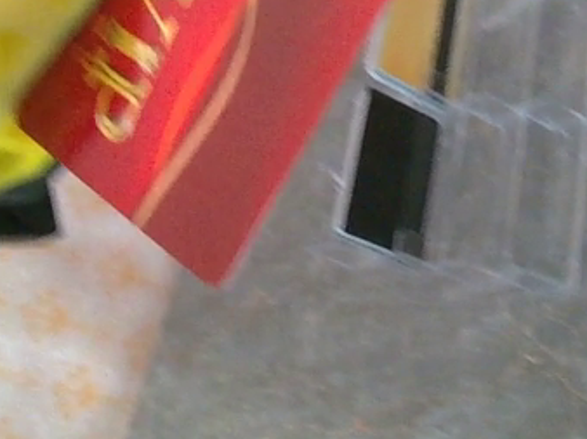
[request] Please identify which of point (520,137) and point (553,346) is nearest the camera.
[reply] Looks like point (553,346).
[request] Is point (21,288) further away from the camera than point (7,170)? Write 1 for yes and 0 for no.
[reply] 1
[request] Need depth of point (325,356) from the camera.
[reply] 48.0 centimeters from the camera.
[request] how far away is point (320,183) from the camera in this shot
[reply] Approximately 57.1 centimeters.
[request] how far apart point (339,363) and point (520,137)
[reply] Just about 18.8 centimeters.
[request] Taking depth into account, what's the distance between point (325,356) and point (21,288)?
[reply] Looks like 38.7 centimeters.
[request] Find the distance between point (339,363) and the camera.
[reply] Around 46.4 centimeters.
